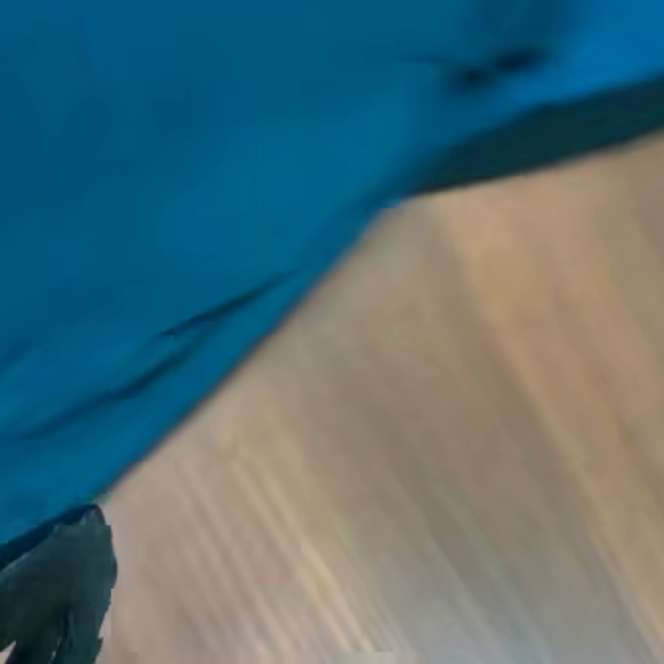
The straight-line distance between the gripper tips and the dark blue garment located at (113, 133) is 215 mm.
